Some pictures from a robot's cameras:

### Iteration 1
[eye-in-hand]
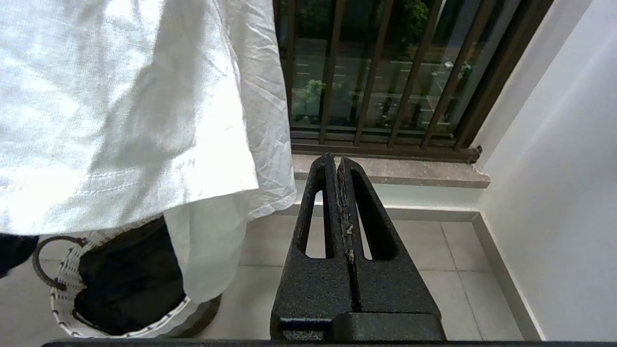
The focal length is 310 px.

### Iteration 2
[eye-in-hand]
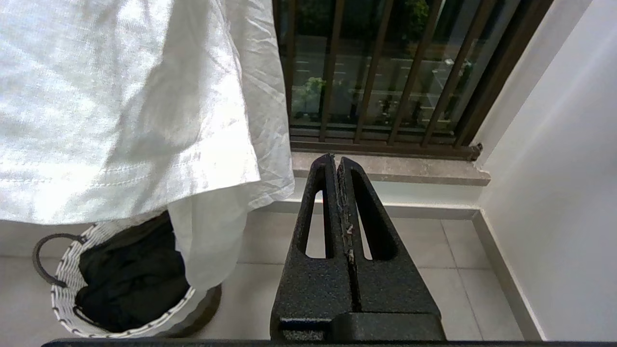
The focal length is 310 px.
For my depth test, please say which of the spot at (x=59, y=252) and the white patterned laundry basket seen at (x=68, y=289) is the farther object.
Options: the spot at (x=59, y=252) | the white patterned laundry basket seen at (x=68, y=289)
the spot at (x=59, y=252)
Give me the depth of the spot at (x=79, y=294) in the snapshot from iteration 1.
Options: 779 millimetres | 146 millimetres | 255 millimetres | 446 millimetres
779 millimetres
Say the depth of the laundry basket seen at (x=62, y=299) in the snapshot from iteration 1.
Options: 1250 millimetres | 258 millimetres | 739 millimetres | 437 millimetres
739 millimetres
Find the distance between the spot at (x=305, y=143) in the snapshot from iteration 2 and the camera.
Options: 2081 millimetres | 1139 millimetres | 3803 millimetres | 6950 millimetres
1139 millimetres
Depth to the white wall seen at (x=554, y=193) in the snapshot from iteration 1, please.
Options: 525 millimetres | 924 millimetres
924 millimetres
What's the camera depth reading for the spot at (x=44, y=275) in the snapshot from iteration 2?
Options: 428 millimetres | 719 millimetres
719 millimetres
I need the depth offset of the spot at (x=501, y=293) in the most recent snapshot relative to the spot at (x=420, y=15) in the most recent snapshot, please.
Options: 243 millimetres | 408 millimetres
243 millimetres
